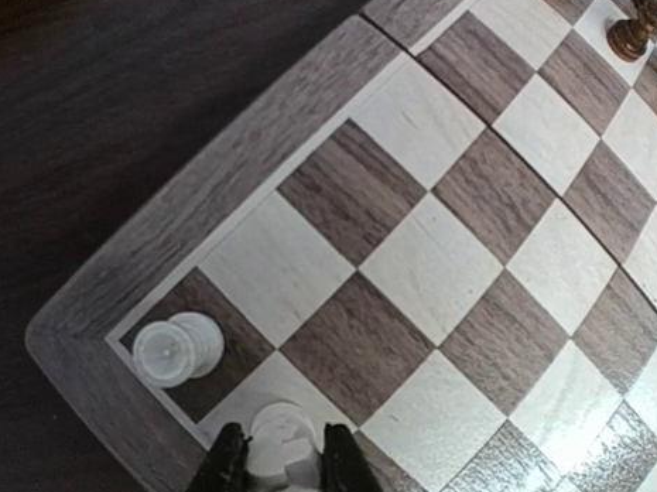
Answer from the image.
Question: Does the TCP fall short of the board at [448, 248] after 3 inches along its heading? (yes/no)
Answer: No

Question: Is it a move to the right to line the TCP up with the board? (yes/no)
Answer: Yes

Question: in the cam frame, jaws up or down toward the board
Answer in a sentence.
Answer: To point straight at the board, the robot's hand shifts in its camera picture up.

